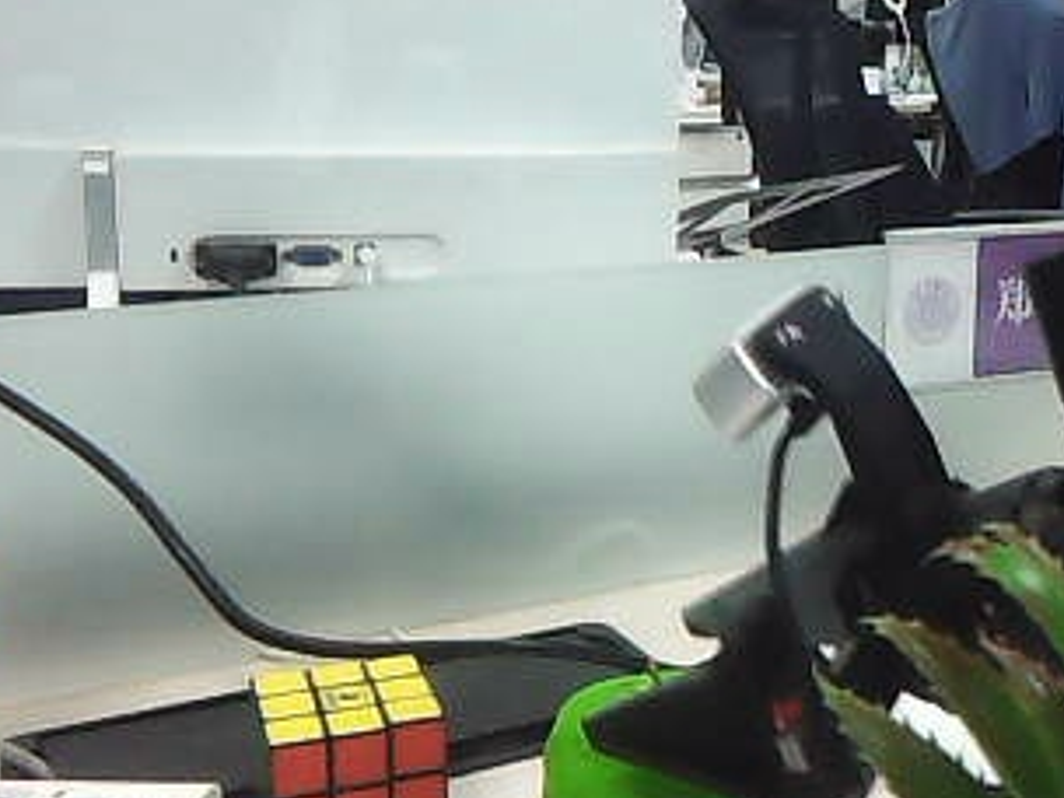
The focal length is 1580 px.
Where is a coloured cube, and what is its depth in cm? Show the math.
Location: (358, 736)
Endpoints: (273, 787), (447, 770)
Size in the image = √((447 − 273)² + (787 − 770)²) = 175 px
Actual size ≈ 5.5 cm
Depth = focal length × actual size / size in the image = 1580 × 5.5 / 175 = 49.7 cm
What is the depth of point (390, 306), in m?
0.73
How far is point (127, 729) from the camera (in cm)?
63.8
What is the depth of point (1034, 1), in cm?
344.0
